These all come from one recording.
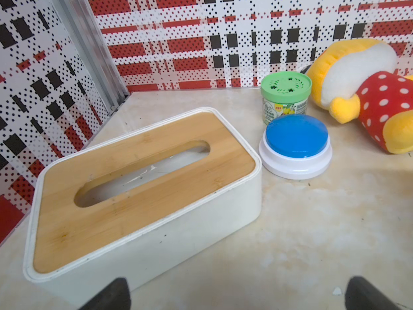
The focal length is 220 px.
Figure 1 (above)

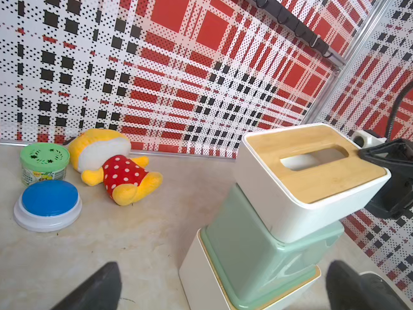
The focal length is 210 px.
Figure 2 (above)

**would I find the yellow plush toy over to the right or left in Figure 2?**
Left.

